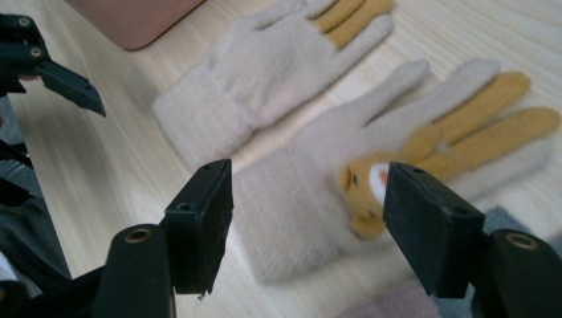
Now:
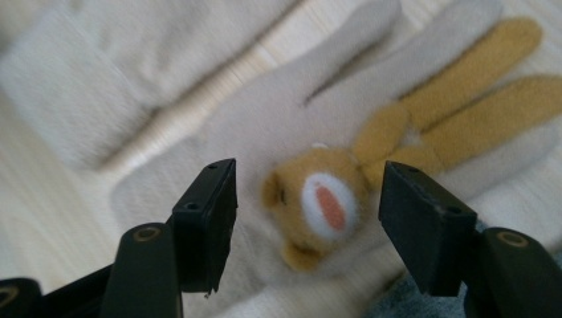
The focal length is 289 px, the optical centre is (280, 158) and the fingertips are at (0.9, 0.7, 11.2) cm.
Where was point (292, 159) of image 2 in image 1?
[359, 158]
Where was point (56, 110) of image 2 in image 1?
[191, 128]
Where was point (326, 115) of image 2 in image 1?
[381, 133]
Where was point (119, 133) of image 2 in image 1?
[231, 144]
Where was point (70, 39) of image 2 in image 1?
[206, 84]
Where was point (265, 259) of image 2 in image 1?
[340, 229]
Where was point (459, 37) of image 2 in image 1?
[471, 84]
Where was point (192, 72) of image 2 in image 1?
[284, 106]
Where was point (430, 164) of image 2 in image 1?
[458, 165]
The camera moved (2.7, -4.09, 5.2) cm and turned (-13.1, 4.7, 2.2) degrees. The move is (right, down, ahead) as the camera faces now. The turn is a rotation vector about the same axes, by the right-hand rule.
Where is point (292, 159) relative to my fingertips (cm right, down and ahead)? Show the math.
Match in image 1: (359, 158)
Lens distortion: small
Corrected for the turn = (359, 158) rotated by (13.1, -4.7, -2.2) degrees = (334, 89)
Disparity in y = 89 - 159 = -70 px
Pixels from centre = 89 - 158 = -69 px
Depth = (focal length * move down - pixels from centre * move ahead) / disparity = (289 * (-4.09) - (-69) * 5.2) / (-70) = (-1182.01 - (-358.8)) / (-70) = -823.21 / (-70) = 11.8 cm
Right of the camera = (x - centre x) * depth / focal length = (292 - 280) * 11.8 / 289 = 0.5 cm
Down from the camera = (y - centre y) * depth / focal length = (159 - 158) * 11.8 / 289 = 0.0 cm
Offset = (right, down, depth) - fingertips = (0.5, 0.0, 11.8) - (0.9, 0.7, 11.2) = (-0.4, -0.7, 0.6) cm
Would the fingertips close on that exact spot? maybe
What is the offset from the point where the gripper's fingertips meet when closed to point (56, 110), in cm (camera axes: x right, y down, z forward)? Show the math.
Match in image 1: (191, 128)
Lens distortion: small
Corrected for the turn = (191, 128) rotated by (13.1, -4.7, -2.2) degrees = (156, 61)
Disparity in x = 156 - 56 = 100 px
Pixels from centre = 156 - 280 = -124 px
Depth = (focal length * move right - pixels from centre * move ahead) / disparity = (289 * 2.7 - (-124) * 5.2) / 100 = (780.3 - (-644.8)) / 100 = 1425.1 / 100 = 14.3 cm
Right of the camera = (x - centre x) * depth / focal length = (56 - 280) * 14.3 / 289 = -11.1 cm
Down from the camera = (y - centre y) * depth / focal length = (110 - 158) * 14.3 / 289 = -2.4 cm
Offset = (right, down, depth) - fingertips = (-11.1, -2.4, 14.3) - (0.9, 0.7, 11.2) = (-12.0, -3.1, 3.1) cm
Would the fingertips close on that exact spot? no
